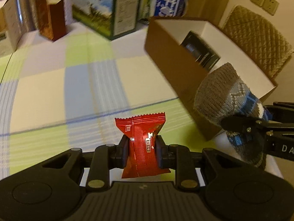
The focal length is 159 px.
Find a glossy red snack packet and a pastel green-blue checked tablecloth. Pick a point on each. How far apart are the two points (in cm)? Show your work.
Glossy red snack packet: pixel (142, 145), depth ~ 13.9 cm
Pastel green-blue checked tablecloth: pixel (47, 92), depth ~ 34.0 cm
Offset across the image ~ 24.2 cm
Depth offset = 34.0 - 13.9 = 20.1 cm
Distance = sqrt(offset across the image**2 + depth offset**2) = sqrt(24.2**2 + 20.1**2) = 31.5 cm
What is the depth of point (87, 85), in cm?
37.4
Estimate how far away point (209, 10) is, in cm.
76.4
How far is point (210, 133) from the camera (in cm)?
31.3
